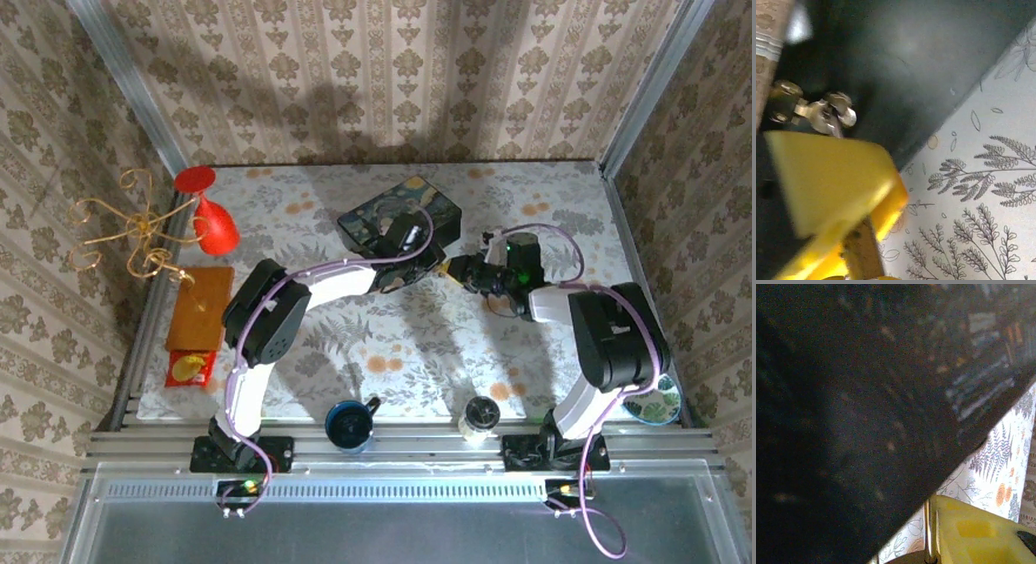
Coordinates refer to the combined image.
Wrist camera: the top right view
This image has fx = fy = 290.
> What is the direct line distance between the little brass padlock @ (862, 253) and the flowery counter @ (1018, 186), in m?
0.090m
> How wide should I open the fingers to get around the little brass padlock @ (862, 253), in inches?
0.5in
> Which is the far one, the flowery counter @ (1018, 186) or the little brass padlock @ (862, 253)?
the flowery counter
